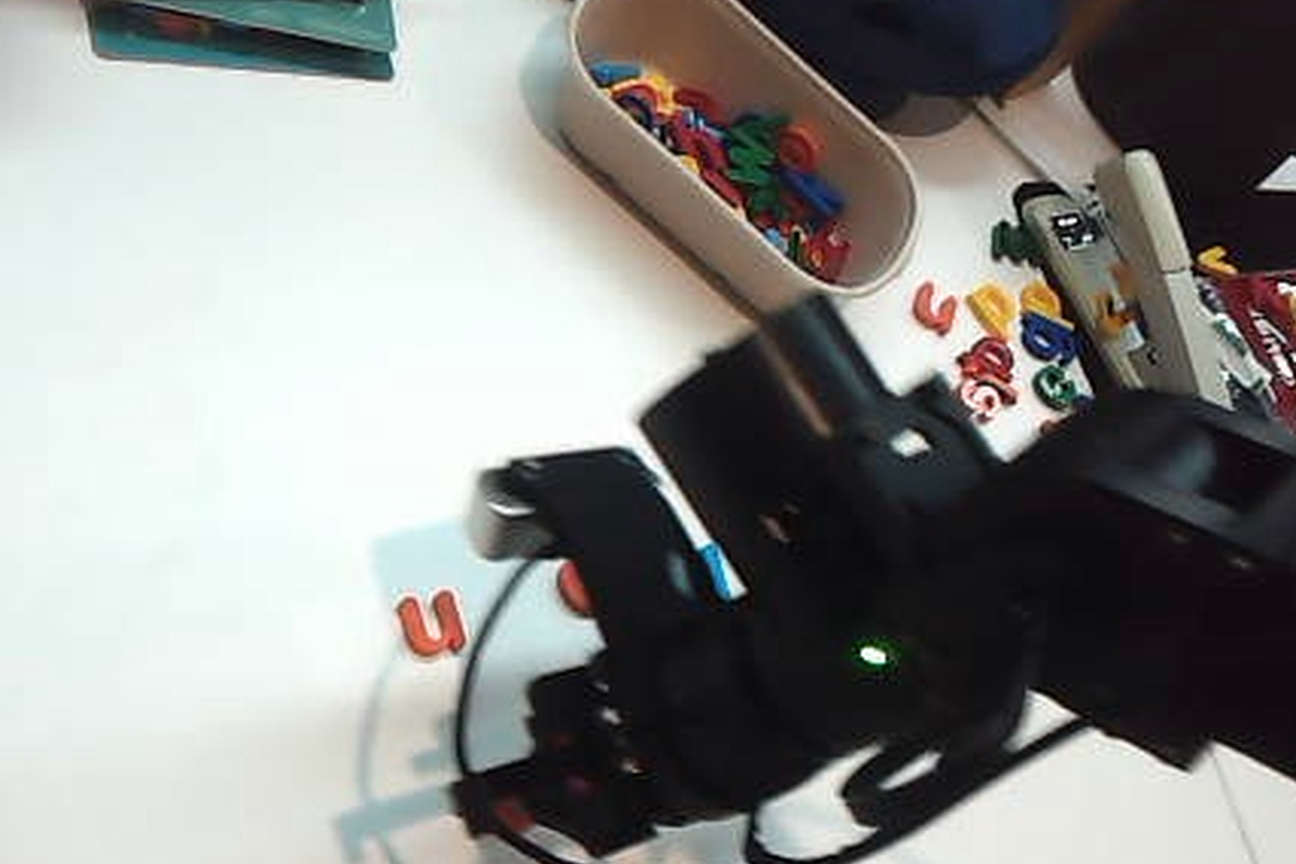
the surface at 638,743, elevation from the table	0.106 metres
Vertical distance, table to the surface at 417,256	0.000 metres
